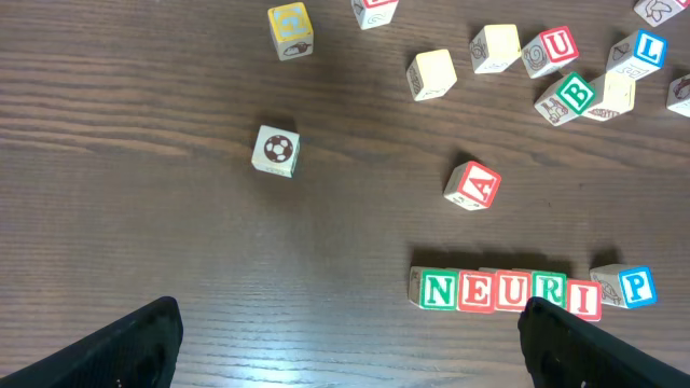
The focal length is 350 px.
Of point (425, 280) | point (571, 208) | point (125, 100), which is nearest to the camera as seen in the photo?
point (425, 280)

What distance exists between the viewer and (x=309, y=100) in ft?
0.99

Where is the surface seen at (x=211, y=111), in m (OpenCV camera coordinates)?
(-0.114, -0.070, 0.292)

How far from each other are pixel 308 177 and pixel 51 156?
203mm

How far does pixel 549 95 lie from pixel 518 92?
2.8cm

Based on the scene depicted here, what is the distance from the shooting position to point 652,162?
13.21 inches

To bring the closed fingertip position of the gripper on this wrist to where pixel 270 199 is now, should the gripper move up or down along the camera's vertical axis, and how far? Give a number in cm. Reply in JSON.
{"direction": "up", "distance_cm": 2.9}

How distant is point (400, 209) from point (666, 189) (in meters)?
0.27

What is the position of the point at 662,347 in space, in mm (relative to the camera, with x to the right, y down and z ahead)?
(282, 137, 311)

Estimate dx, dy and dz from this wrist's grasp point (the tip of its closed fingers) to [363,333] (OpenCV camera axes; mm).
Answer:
(14, 79, 187)

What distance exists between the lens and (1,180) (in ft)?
0.87

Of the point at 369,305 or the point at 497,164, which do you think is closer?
the point at 369,305

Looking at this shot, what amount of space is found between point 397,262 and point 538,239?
0.13 m

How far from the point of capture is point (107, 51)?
28.9 cm

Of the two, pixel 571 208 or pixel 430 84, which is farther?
pixel 571 208

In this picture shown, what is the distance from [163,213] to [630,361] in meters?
0.29

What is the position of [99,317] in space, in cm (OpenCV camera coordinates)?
(-18.7, 9.3, 26.1)

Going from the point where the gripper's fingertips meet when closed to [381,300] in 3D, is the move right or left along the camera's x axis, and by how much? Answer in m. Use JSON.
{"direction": "right", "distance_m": 0.028}

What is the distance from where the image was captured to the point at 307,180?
294mm

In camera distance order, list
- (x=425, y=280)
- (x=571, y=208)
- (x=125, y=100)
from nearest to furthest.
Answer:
(x=425, y=280) < (x=125, y=100) < (x=571, y=208)

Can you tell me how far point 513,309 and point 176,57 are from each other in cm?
34.3

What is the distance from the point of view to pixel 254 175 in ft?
0.95

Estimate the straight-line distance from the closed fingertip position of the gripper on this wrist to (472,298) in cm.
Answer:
20.1

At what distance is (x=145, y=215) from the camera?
27.5 cm

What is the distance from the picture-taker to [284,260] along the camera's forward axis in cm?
28.3

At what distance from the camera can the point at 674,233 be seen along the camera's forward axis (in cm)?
32.8

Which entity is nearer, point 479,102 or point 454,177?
point 454,177
